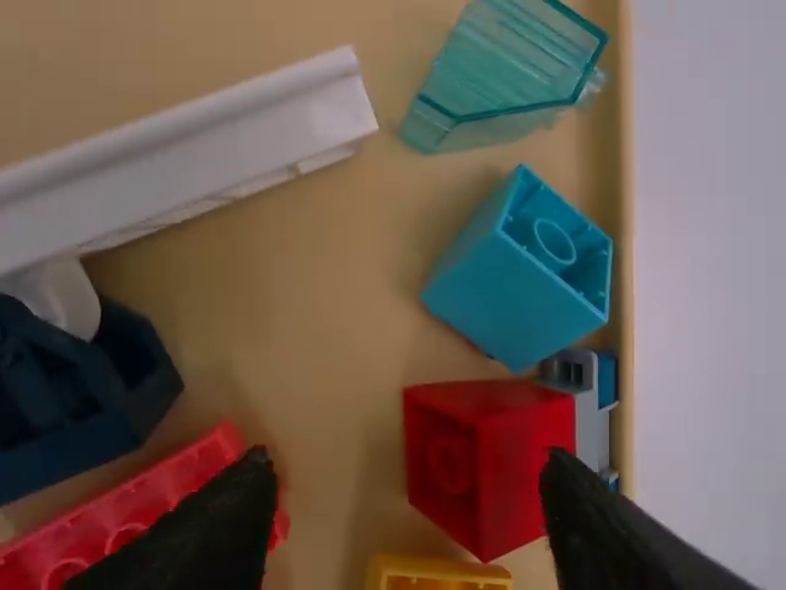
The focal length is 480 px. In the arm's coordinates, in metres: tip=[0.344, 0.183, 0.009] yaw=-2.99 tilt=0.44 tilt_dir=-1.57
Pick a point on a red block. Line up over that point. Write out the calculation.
Red block: pixel (498, 449)
Going straight down, the gripper lands at: (396, 425)
Gap right in the image ≈ 0.021 m
Gap up in the image ≈ 0.002 m
Image right, in the arm's axes = (cos(yaw), sin(yaw)) = (cos(-2.99), sin(-2.99)) = (-0.989, -0.151)
Image up, in the arm's axes = (-sin(yaw), cos(yaw)) = (0.151, -0.989)
Move = gap right × image right + gap up × image up = 0.021 × (-0.989, -0.151) + 0.002 × (0.151, -0.989) = (-0.020, -0.005) m
Goal = tip + move = (0.344, 0.183) + (-0.020, -0.005) = (0.324, 0.178) m
Length of the move = √((-0.020)² + (-0.005)²) = 0.021 m
Lined up before moving (within 0.02 m)? 0.021 ≥ 0.02, so no
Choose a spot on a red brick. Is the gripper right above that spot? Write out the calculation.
Red brick: pixel (136, 518)
Going straight down, the gripper lands at: (396, 425)
Gap right in the image ≈ -0.062 m
Gap up in the image ≈ -0.018 m
Image right, in the arm's axes = (cos(yaw), sin(yaw)) = (cos(-2.99), sin(-2.99)) = (-0.989, -0.151)
Image up, in the arm's axes = (-sin(yaw), cos(yaw)) = (0.151, -0.989)
Move = gap right × image right + gap up × image up = -0.062 × (-0.989, -0.151) + (-0.018) × (0.151, -0.989) = (0.059, 0.027) m
Goal = tip + move = (0.344, 0.183) + (0.059, 0.027) = (0.403, 0.210) m
Length of the move = √(0.059² + 0.027²) = 0.065 m
Lined up (within 0.02 m)? 0.065 ≥ 0.02, so no
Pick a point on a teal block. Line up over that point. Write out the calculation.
Teal block: pixel (522, 277)
Going straight down, the gripper lands at: (396, 425)
Gap right in the image ≈ 0.025 m
Gap up in the image ≈ 0.039 m
Image right, in the arm's axes = (cos(yaw), sin(yaw)) = (cos(-2.99), sin(-2.99)) = (-0.989, -0.151)
Image up, in the arm's axes = (-sin(yaw), cos(yaw)) = (0.151, -0.989)
Move = gap right × image right + gap up × image up = 0.025 × (-0.989, -0.151) + 0.039 × (0.151, -0.989) = (-0.019, -0.042) m
Goal = tip + move = (0.344, 0.183) + (-0.019, -0.042) = (0.325, 0.141) m
Length of the move = √((-0.019)² + (-0.042)²) = 0.046 m
Lined up before moving (within 0.02 m)? 0.046 ≥ 0.02, so no
